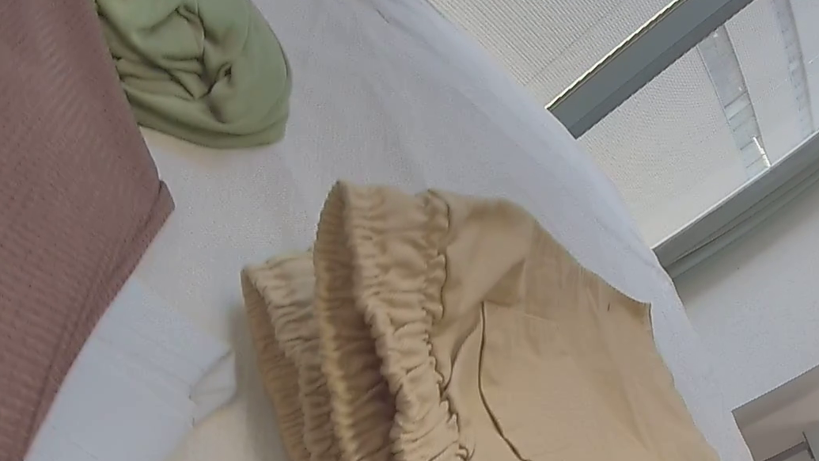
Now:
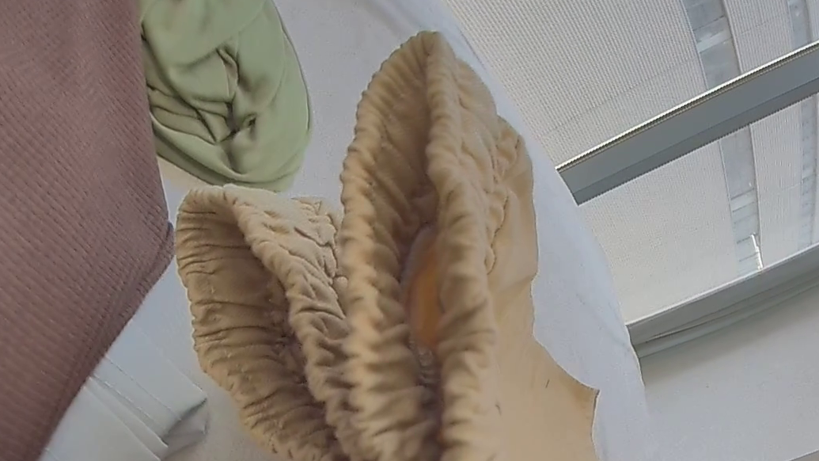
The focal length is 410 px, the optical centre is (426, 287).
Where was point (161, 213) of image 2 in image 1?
[150, 170]
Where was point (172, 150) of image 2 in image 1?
[150, 114]
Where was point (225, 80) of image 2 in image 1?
[190, 37]
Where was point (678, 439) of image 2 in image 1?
[726, 355]
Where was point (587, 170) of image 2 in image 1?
[576, 104]
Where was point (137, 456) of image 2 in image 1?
[165, 420]
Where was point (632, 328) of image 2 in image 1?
[658, 251]
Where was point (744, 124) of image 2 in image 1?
[717, 26]
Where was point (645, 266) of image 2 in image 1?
[654, 190]
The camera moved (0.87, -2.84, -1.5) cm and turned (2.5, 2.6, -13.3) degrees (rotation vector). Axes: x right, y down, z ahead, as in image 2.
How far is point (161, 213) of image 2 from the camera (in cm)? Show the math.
Match in image 1: (150, 170)
Lens distortion: too large to triangulate
Depth ≈ 12.9 cm
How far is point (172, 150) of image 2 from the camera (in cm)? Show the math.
Match in image 1: (150, 114)
Lens distortion: too large to triangulate
Depth ≈ 14.4 cm
